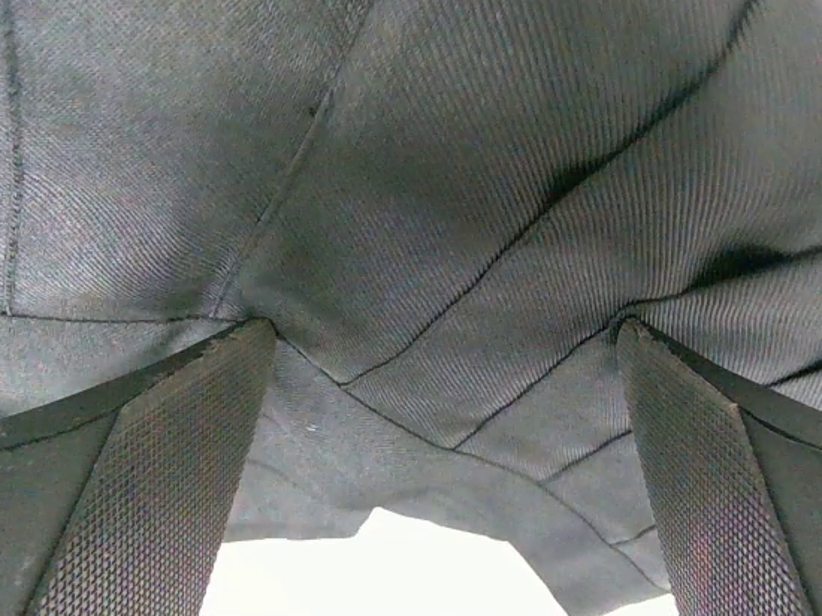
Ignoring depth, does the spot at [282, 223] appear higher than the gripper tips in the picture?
Yes.

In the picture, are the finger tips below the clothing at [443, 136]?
Yes.

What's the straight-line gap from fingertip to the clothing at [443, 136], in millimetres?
56mm away.

